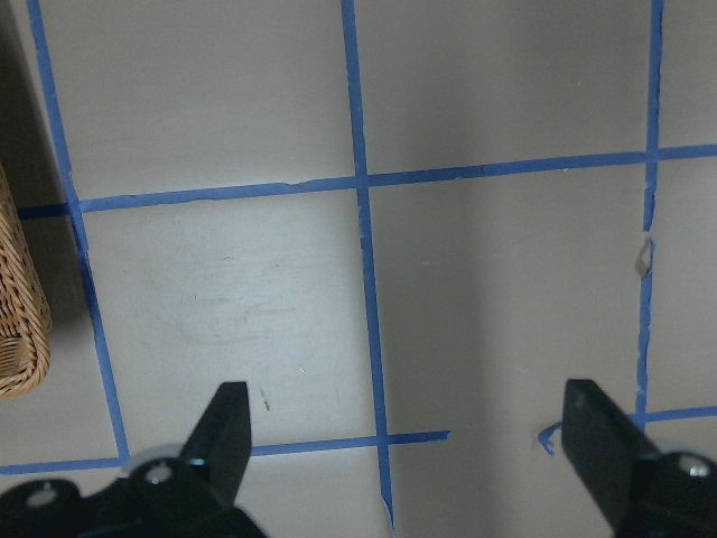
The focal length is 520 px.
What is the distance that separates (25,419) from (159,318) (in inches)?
6.25

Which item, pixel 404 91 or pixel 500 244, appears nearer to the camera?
pixel 404 91

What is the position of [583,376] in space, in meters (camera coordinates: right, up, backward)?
(0.192, -0.097, -0.466)

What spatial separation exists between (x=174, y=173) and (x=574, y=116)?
321mm

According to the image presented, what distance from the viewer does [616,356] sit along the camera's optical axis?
0.462 meters

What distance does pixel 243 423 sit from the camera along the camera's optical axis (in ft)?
0.452

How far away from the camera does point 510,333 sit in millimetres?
455

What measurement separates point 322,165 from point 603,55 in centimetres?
23.4

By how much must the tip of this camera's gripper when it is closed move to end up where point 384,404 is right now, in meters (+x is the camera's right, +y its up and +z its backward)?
(0.004, -0.084, -0.309)

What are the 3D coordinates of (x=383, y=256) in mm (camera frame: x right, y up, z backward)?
(13, 9, -437)

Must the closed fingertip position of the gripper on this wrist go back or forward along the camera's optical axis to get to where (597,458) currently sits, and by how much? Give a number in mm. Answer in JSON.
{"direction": "back", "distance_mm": 36}

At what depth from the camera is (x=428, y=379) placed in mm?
464

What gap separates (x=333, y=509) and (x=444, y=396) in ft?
0.502

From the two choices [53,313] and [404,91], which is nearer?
[404,91]

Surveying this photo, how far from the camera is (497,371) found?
1.520 feet

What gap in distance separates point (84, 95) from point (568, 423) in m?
0.416

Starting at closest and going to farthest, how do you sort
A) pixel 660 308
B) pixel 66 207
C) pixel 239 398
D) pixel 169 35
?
pixel 239 398 → pixel 169 35 → pixel 66 207 → pixel 660 308

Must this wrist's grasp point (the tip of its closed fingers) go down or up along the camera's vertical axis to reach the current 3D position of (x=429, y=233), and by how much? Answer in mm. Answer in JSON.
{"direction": "up", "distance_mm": 66}

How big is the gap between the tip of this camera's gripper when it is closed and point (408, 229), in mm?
283

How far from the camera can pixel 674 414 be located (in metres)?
0.477

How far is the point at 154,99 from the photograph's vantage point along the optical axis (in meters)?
0.405

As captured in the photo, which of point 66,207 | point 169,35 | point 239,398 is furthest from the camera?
point 66,207

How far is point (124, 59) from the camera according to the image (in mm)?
398

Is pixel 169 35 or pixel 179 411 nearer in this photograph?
pixel 169 35

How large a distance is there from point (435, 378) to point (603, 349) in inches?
5.90

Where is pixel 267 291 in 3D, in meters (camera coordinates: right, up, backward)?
(-0.085, -0.021, -0.442)

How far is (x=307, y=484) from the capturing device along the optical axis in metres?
0.486
